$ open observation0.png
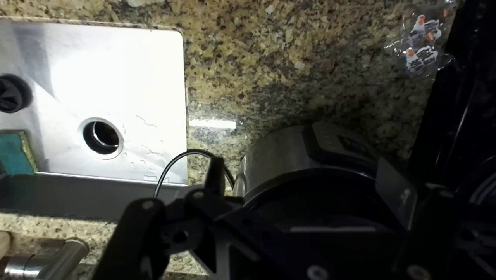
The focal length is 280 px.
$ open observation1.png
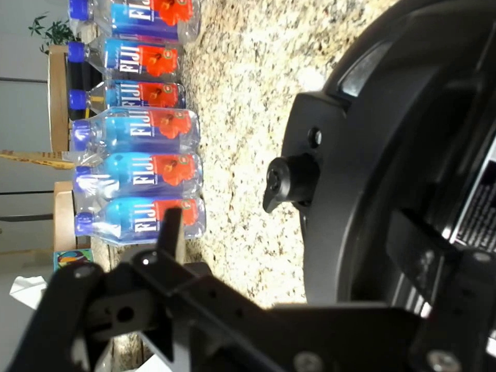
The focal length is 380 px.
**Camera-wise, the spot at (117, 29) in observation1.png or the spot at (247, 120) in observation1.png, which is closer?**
The spot at (247, 120) in observation1.png, by the look of it.

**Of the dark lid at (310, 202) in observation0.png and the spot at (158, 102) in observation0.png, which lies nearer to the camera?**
The dark lid at (310, 202) in observation0.png, by the look of it.

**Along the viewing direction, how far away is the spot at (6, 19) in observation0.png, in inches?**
Close to 17.9 inches.

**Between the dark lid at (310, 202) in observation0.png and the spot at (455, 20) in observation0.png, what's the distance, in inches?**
13.6 inches or so.

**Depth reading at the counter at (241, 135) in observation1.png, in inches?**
17.7 inches from the camera.

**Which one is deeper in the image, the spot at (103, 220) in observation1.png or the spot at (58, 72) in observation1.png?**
Farther: the spot at (58, 72) in observation1.png

